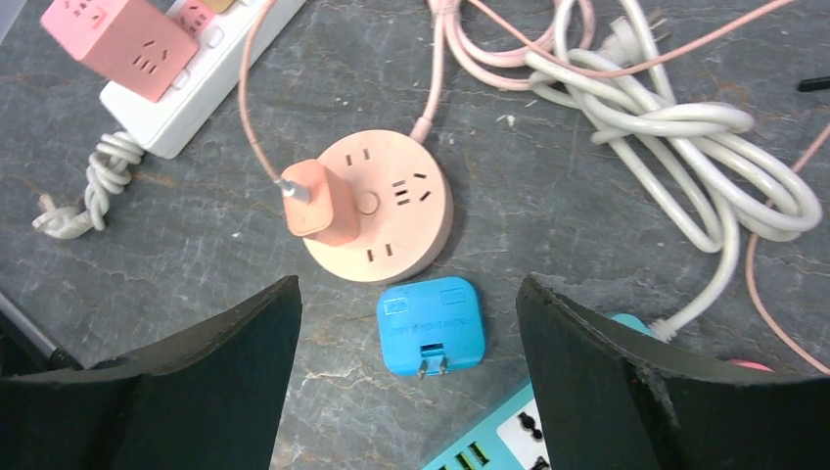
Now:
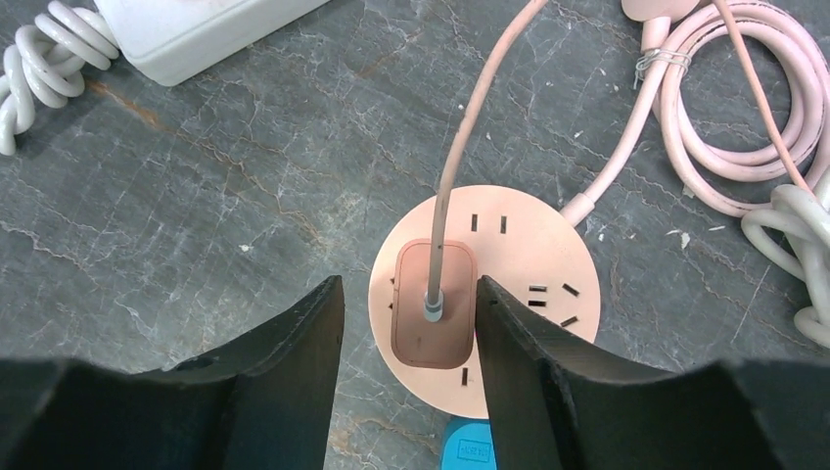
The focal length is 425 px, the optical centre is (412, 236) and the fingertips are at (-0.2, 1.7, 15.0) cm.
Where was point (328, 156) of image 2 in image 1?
[269, 161]
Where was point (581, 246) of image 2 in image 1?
[417, 146]
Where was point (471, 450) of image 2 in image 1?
[392, 306]
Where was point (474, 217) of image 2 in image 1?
[348, 157]
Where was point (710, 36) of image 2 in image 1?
out of view
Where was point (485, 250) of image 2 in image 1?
[359, 174]
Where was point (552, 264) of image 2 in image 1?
[404, 166]
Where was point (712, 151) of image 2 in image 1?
[494, 54]
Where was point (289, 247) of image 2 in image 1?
[260, 224]
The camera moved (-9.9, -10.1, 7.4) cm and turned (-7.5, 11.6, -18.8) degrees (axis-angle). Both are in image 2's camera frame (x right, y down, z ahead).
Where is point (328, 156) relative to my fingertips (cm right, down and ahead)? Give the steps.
In image 1: (269, 161)
Lens distortion: small
With the camera's turn undone = (269, 161) rotated by (7.5, -11.6, 18.8) degrees = (205, 29)
Shift in y = 29 - 156 = -127 px
Pixels from centre = 29 - 236 = -207 px
Depth = (focal length * move down - pixels from centre * move ahead) / shift = (425 * (-10.1) - (-207) * 7.4) / (-127) = (-4292.5 - (-1531.8)) / (-127) = -2760.7 / (-127) = 21.7 cm
Right of the camera = (x - centre x) * depth / focal length = (328 - 412) * 21.7 / 425 = -4.3 cm
Down from the camera = (y - centre y) * depth / focal length = (156 - 236) * 21.7 / 425 = -4.1 cm
Offset = (right, down, depth) - fingertips = (-4.3, -4.1, 21.7) - (-0.2, 1.7, 15.0) = (-4.1, -5.8, 6.7) cm
If I closed now, would that point be between the fingertips? no
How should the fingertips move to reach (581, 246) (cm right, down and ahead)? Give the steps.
In image 1: (417, 146)
Lens distortion: small
With the camera's turn undone = (417, 146) rotated by (7.5, -11.6, 18.8) degrees = (370, 78)
Shift in x = 370 - 581 = -211 px
Pixels from centre = 370 - 412 = -42 px
Depth = (focal length * move right - pixels from centre * move ahead) / shift = (425 * (-9.9) - (-42) * 7.4) / (-211) = (-4207.5 - (-310.8)) / (-211) = -3896.7 / (-211) = 18.5 cm
Right of the camera = (x - centre x) * depth / focal length = (581 - 412) * 18.5 / 425 = 7.4 cm
Down from the camera = (y - centre y) * depth / focal length = (246 - 236) * 18.5 / 425 = 0.4 cm
Offset = (right, down, depth) - fingertips = (7.4, 0.4, 18.5) - (-0.2, 1.7, 15.0) = (7.6, -1.3, 3.5) cm
If I closed now, would that point be between the fingertips? no
